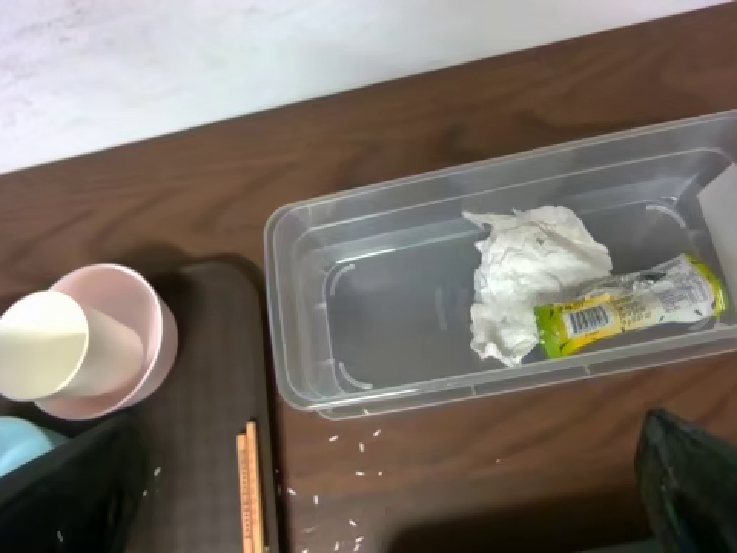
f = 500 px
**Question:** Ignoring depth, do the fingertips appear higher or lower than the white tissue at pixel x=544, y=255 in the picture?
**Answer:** lower

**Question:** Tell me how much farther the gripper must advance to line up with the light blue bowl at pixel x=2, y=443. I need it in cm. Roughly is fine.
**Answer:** 22

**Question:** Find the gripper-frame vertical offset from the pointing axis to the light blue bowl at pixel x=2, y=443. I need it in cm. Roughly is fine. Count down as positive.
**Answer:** 21

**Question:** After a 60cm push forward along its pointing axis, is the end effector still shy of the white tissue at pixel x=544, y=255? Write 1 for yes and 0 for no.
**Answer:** 0

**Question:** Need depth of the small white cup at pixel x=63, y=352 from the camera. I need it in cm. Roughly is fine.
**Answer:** 34

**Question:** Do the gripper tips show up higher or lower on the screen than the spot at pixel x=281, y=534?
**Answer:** higher

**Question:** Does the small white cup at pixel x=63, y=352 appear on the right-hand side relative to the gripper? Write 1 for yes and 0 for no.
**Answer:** 0

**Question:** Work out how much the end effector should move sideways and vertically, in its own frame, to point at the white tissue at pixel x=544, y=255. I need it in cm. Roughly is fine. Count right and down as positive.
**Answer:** (12, 7)

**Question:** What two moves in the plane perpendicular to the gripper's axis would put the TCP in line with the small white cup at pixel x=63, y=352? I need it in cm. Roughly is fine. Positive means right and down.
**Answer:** (-22, 12)

